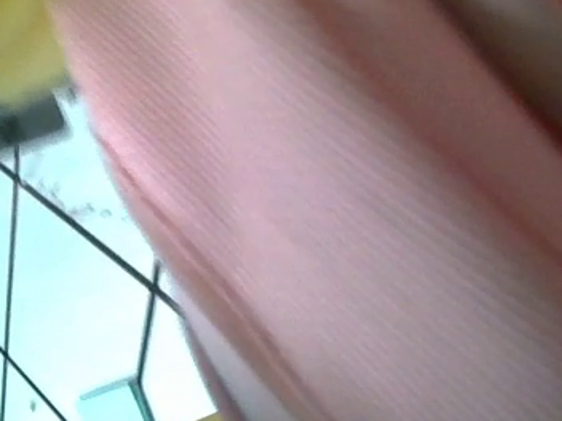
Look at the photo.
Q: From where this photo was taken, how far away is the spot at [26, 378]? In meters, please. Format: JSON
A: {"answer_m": 0.317}
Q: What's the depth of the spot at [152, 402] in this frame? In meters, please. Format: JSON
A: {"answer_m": 0.246}
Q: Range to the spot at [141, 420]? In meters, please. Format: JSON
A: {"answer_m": 0.251}
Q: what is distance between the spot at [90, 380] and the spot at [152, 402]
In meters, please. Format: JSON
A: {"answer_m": 0.043}
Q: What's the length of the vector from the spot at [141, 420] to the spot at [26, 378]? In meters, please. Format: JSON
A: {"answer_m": 0.098}
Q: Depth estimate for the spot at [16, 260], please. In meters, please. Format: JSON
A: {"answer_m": 0.299}
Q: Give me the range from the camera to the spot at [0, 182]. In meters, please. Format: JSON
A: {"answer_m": 0.296}
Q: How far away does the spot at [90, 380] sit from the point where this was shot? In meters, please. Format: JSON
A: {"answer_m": 0.274}
